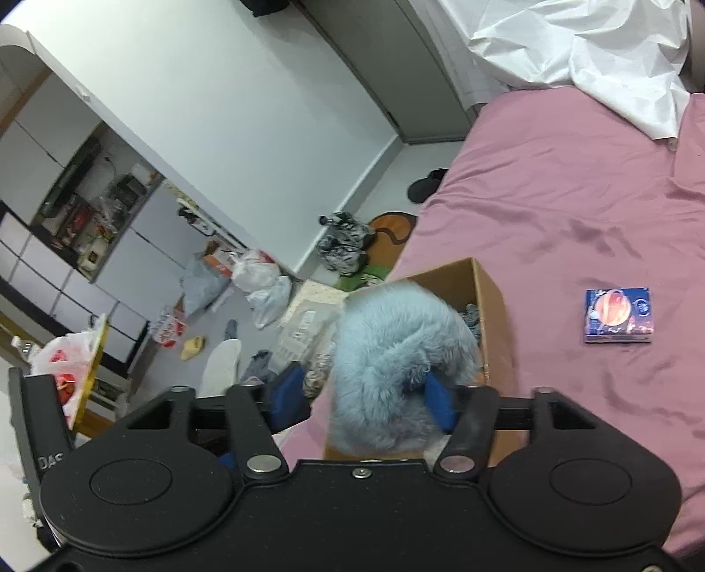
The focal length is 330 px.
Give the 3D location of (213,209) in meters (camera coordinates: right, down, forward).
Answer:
(-0.555, -0.302, 1.119)

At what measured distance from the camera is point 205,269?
1803mm

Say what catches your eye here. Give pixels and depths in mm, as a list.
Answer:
- fluffy pale-blue plush (397, 356): 113 mm
- small flat printed packet (619, 314): 221 mm

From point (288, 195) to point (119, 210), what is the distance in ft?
4.76

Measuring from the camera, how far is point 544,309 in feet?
0.96

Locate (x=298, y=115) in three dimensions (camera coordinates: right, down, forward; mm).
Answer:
(-257, -703, 1178)

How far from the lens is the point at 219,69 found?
920 millimetres

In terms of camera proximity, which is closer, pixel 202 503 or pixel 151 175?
pixel 202 503

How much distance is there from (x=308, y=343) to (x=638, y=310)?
939mm

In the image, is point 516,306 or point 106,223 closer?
point 516,306

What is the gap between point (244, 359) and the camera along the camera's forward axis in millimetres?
1322

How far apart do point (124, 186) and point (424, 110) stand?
203.5cm

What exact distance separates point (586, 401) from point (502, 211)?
9.80 inches

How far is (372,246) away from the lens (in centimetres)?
123.9

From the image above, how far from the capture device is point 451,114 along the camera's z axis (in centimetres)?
121.2

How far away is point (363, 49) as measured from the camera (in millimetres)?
1116

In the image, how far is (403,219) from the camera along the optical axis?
122.1 centimetres

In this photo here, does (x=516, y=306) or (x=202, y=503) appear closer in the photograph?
(x=202, y=503)
